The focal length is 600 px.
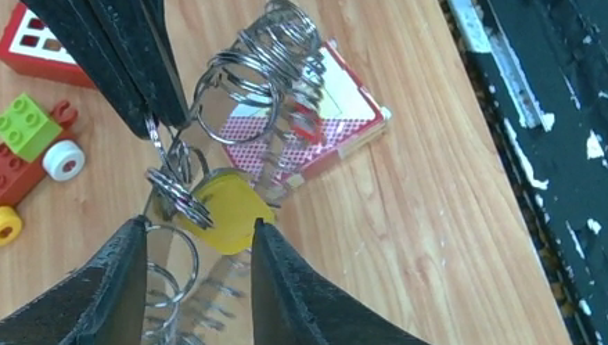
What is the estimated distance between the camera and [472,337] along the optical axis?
13.11 inches

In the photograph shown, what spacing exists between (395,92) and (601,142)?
113 millimetres

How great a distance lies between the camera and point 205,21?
1.393 ft

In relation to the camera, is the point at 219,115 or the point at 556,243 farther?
the point at 556,243

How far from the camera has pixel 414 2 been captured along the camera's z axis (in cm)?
40.1

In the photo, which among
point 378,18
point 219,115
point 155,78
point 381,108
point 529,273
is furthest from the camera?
point 378,18

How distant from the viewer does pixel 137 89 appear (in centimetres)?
13.5

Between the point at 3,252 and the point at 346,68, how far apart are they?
0.266 meters

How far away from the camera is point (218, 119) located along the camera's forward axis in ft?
0.514

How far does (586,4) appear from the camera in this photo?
1.234 ft

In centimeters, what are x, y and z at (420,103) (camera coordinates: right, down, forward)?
(6.8, -4.2, 37.8)

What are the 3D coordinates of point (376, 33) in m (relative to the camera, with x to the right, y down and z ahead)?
(0.045, -0.090, 0.398)

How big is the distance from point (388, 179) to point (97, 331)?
29.8 centimetres

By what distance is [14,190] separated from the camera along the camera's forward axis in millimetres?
385

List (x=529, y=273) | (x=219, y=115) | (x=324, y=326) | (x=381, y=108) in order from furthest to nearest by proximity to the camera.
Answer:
(x=381, y=108) > (x=529, y=273) > (x=219, y=115) > (x=324, y=326)

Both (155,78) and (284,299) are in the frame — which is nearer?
(284,299)

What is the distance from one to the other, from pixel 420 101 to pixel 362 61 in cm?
4.6

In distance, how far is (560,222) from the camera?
34.4 cm

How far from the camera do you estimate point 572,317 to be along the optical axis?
1.096 ft

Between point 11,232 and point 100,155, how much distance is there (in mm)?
81

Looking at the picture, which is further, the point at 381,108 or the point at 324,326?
the point at 381,108

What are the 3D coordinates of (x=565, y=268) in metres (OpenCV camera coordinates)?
(0.134, 0.050, 0.338)

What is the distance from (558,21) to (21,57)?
352 millimetres
